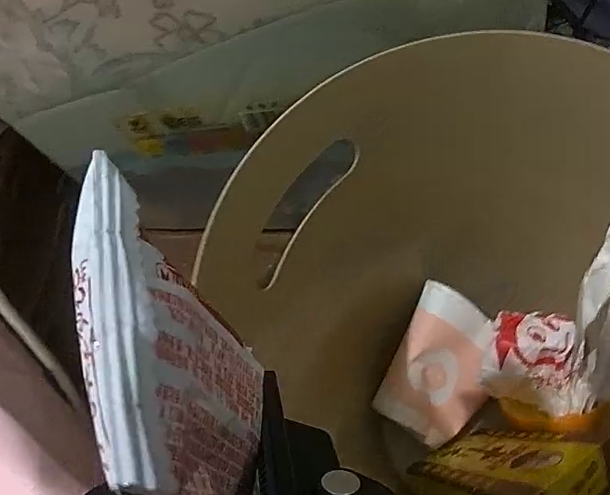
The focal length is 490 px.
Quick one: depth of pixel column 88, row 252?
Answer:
Around 6 cm.
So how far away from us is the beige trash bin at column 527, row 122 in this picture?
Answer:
20 cm or so.
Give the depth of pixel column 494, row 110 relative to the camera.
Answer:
21 cm, roughly.
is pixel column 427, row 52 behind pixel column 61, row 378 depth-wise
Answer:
no
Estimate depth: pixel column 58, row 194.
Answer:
Maybe 45 cm.
